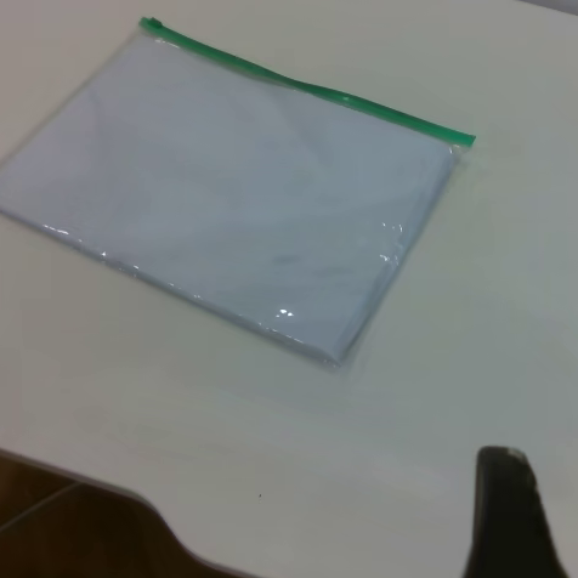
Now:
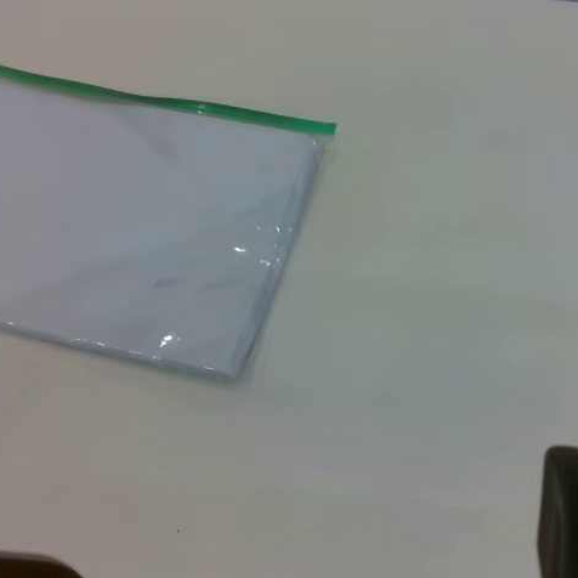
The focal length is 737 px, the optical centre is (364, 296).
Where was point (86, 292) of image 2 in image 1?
[214, 254]
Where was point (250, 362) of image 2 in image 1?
[354, 350]
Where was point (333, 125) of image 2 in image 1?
[472, 137]
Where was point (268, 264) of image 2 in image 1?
[386, 259]
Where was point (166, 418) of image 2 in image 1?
[267, 387]
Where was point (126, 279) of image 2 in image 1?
[252, 250]
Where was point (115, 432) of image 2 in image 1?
[218, 391]
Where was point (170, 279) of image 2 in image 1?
[292, 257]
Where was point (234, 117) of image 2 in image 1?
[378, 114]
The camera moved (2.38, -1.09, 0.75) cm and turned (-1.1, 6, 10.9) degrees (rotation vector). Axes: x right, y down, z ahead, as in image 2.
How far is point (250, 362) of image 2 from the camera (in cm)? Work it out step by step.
Same point in image 1: (354, 350)
Lens distortion: small
With the camera's turn undone = (354, 350) rotated by (1.1, -6, -10.9) degrees = (286, 344)
Shift in x = 286 - 250 = 36 px
Pixels from centre = 286 - 364 = -78 px
Depth = (focal length · move right - pixels from centre · move ahead) / shift = (737 · 2.38 - (-78) · 0.75) / 36 = (1754.06 - (-58.5)) / 36 = 1812.56 / 36 = 50.3 cm
